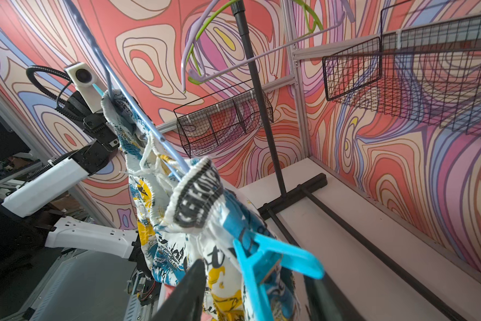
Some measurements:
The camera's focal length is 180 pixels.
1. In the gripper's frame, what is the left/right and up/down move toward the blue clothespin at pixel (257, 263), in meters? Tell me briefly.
Jog 0.001 m to the right and 0.014 m up.
